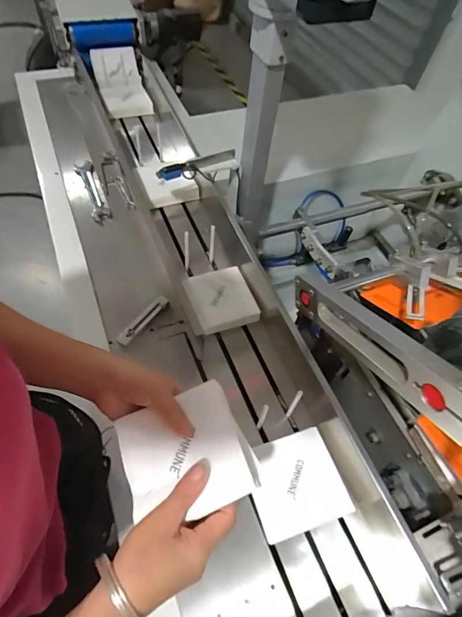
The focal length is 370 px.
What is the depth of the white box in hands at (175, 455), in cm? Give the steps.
Edges: (132, 512), (256, 460)
Physical size ≈ 13.4 cm
Size in pixels = sqrt((256 - 132)^2 + (512 - 460)^2) = 134 px
Distance from the camera = focal length * physical size / size in pixels = 370 * 13.4 / 134 = 37.0 cm
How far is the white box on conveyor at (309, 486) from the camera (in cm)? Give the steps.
Edges: (279, 438), (315, 528)
Physical size ≈ 13.4 cm
Size in pixels = sqrt((315 - 279)^2 + (528 - 438)^2) = 97 px
Distance from the camera = focal length * physical size / size in pixels = 370 * 13.4 / 97 = 51.1 cm
